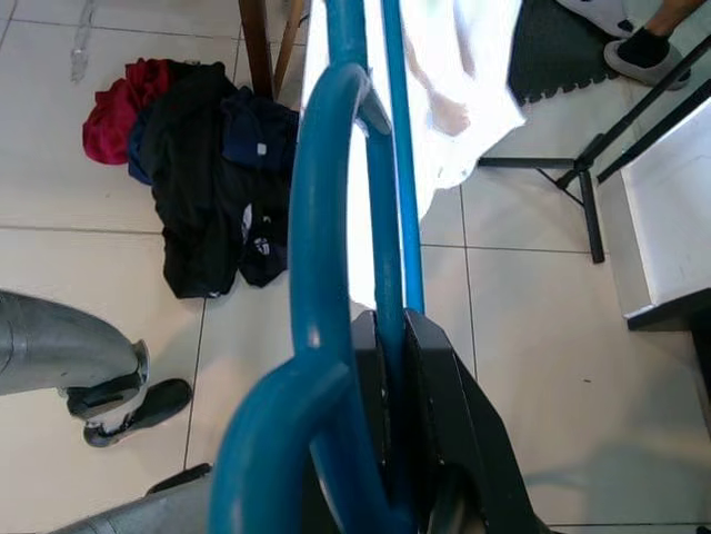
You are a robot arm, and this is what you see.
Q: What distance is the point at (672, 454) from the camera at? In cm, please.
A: Roughly 86.8 centimetres from the viewpoint.
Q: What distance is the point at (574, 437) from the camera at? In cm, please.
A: Roughly 86.9 centimetres from the viewpoint.
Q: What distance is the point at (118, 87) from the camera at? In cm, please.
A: Roughly 96.4 centimetres from the viewpoint.
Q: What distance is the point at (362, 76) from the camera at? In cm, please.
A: Roughly 7.7 centimetres from the viewpoint.
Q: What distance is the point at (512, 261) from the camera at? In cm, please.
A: Roughly 100.0 centimetres from the viewpoint.
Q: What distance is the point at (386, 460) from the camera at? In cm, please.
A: Roughly 6.4 centimetres from the viewpoint.
